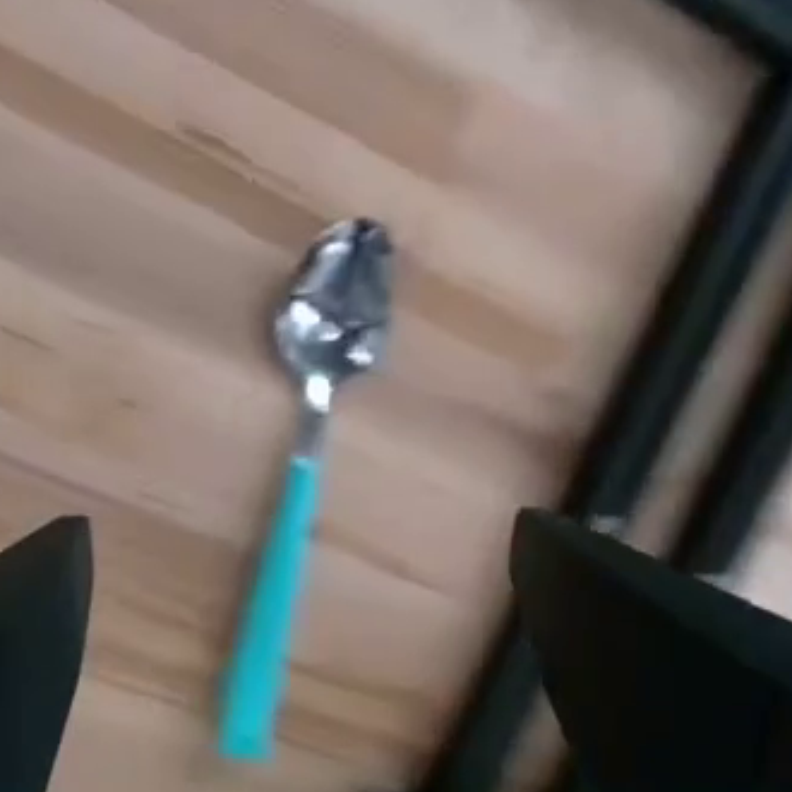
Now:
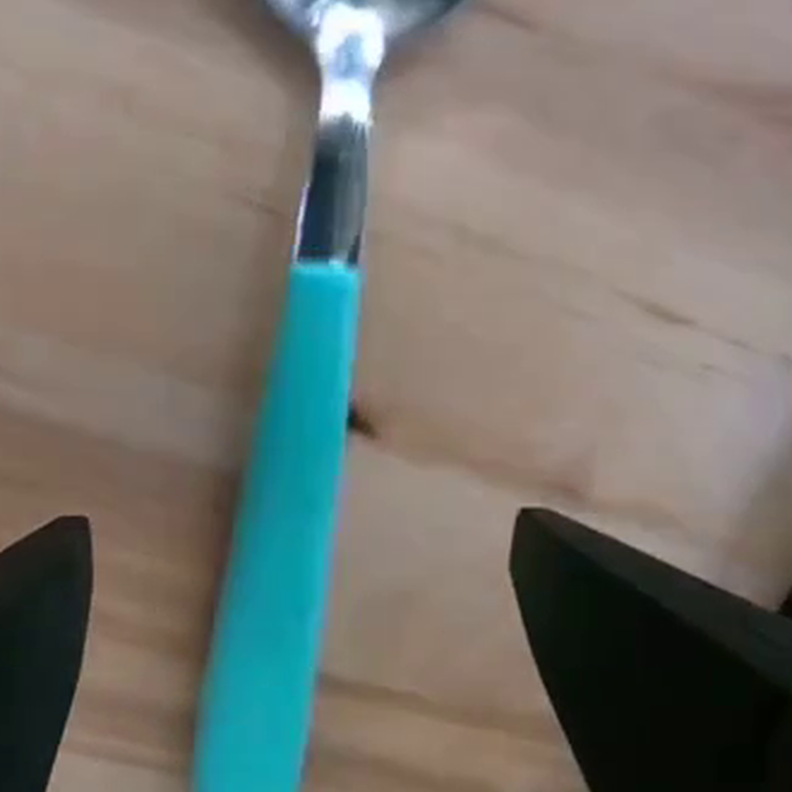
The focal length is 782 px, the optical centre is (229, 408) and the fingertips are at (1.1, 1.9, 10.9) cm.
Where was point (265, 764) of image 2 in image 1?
[258, 708]
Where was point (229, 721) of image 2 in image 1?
[243, 674]
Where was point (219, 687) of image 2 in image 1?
[239, 656]
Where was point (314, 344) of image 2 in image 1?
[299, 496]
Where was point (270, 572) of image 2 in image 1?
[270, 597]
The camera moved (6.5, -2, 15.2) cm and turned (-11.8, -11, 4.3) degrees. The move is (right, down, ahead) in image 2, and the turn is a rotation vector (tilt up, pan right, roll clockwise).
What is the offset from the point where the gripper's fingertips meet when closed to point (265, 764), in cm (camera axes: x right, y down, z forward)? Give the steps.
In image 1: (258, 708)
Lens distortion: small
With the camera's turn undone = (258, 708) rotated by (11.8, 11, -4.3) degrees = (422, 531)
Parallax in y = 531 − 764 = -233 px
Pixels from centre = 531 − 408 = 123 px
Depth = (focal length × move down − pixels from centre × move ahead) ÷ parallax = (782 × (-2) − 123 × 15.2) ÷ (-233) = (-1564 − 1869.6) ÷ (-233) = -3433.6 ÷ (-233) = 14.7 cm
Right of the camera = (x − centre x) × depth ÷ focal length = (265 − 229) × 14.7 ÷ 782 = 0.7 cm
Down from the camera = (y − centre y) × depth ÷ focal length = (764 − 408) × 14.7 ÷ 782 = 6.7 cm
From the fingertips = (right, down, depth) − fingertips = (0.7, 6.7, 14.7) − (1.1, 1.9, 10.9) = (-0.4, 4.8, 3.8) cm
Is that point where the fingertips would close? no
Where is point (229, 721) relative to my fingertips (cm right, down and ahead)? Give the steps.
In image 1: (243, 674)
Lens distortion: small
With the camera's turn undone = (243, 674) rotated by (11.8, 11, -4.3) degrees = (405, 500)
Parallax in y = 500 − 721 = -221 px
Pixels from centre = 500 − 408 = 92 px
Depth = (focal length × move down − pixels from centre × move ahead) ÷ parallax = (782 × (-2) − 92 × 15.2) ÷ (-221) = (-1564 − 1398.4) ÷ (-221) = -2962.4 ÷ (-221) = 13.4 cm
Right of the camera = (x − centre x) × depth ÷ focal length = (229 − 229) × 13.4 ÷ 782 = 0.0 cm
Down from the camera = (y − centre y) × depth ÷ focal length = (721 − 408) × 13.4 ÷ 782 = 5.4 cm
From the fingertips = (right, down, depth) − fingertips = (0.0, 5.4, 13.4) − (1.1, 1.9, 10.9) = (-1.1, 3.5, 2.5) cm
Is that point where the fingertips would close? no
